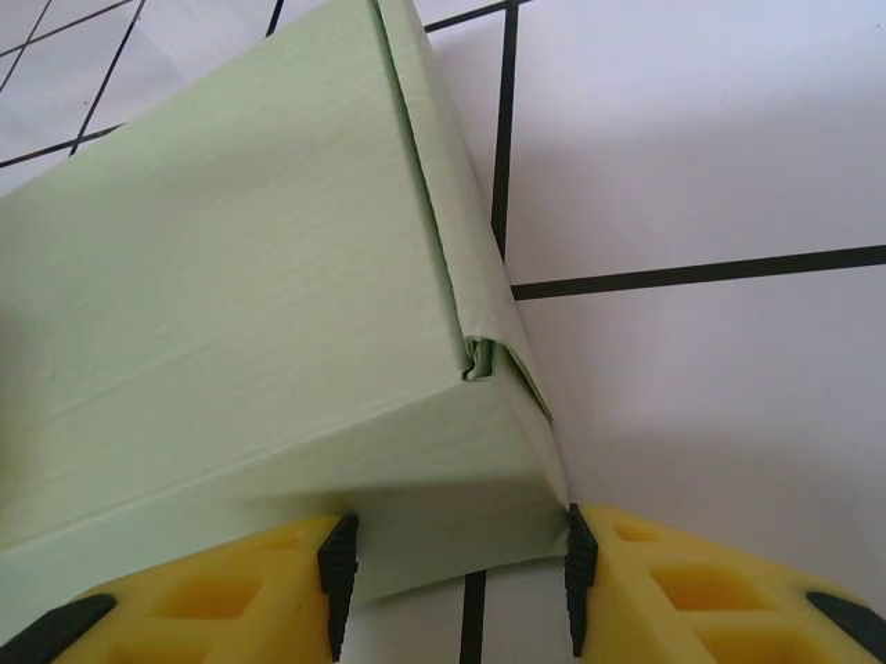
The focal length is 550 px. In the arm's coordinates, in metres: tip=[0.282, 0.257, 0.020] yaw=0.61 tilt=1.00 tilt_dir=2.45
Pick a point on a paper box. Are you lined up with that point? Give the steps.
Paper box: pixel (259, 324)
Spot straight below the gripper: (454, 539)
Offset right in the image ≈ -0.026 m
Offset up in the image ≈ 0.036 m
Image right, in the arm's axes = (cos(yaw), sin(yaw)) = (cos(0.61), sin(0.61)) = (0.820, 0.573)
Image up, in the arm's axes = (-sin(yaw), cos(yaw)) = (-0.573, 0.820)
Move = offset right × image right + offset up × image up = -0.026 × (0.820, 0.573) + 0.036 × (-0.573, 0.820) = (-0.042, 0.015) m
Target = tip + move = (0.282, 0.257) + (-0.042, 0.015) = (0.240, 0.272) m
Length of the move = √((-0.042)² + 0.015²) = 0.045 m
Lined up (within 0.02 m)? 0.045 ≥ 0.02, so no
